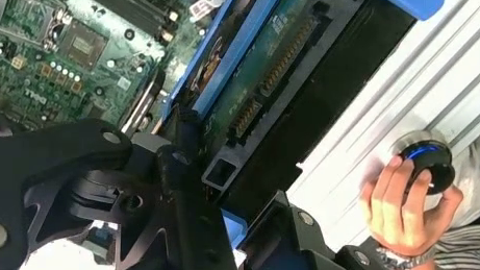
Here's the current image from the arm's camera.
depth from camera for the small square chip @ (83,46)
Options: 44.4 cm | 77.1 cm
44.4 cm

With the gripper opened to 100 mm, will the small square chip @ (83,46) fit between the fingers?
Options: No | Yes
Yes

